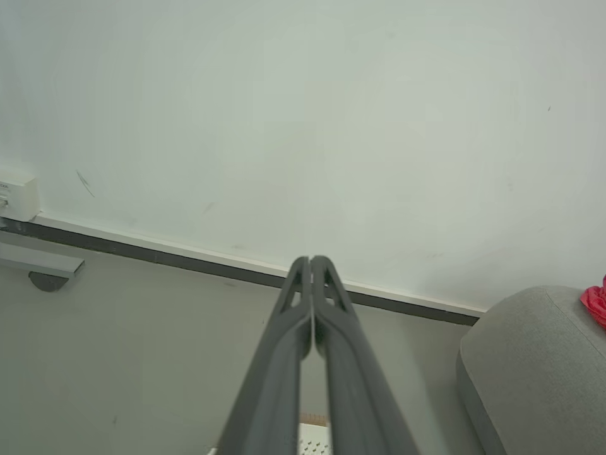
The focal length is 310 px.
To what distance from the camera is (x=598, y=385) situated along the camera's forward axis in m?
0.406

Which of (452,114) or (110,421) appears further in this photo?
(452,114)

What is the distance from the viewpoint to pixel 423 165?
664 mm

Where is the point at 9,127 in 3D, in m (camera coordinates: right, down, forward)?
(-0.580, -0.199, 0.589)

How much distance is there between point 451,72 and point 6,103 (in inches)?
33.09

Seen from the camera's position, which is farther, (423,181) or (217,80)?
(423,181)

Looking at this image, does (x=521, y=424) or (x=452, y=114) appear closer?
(x=521, y=424)

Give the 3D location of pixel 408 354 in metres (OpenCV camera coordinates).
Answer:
(0.269, 0.326, 0.767)

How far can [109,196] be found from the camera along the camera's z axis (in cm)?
67.4

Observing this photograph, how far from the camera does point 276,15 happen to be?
20.46 inches

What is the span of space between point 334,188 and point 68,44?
553mm

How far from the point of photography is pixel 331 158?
2.130 feet

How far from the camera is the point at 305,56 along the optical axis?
55.2cm

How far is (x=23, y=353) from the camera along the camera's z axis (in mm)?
501

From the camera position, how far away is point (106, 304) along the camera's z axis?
2.071 feet

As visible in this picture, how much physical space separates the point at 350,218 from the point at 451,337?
48.9 cm

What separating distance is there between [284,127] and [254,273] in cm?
37.9

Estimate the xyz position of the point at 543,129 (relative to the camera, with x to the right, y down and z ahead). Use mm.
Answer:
(499, -203, 628)

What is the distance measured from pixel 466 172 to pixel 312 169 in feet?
1.117

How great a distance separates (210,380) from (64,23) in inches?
26.72

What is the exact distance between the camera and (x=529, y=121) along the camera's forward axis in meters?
0.620
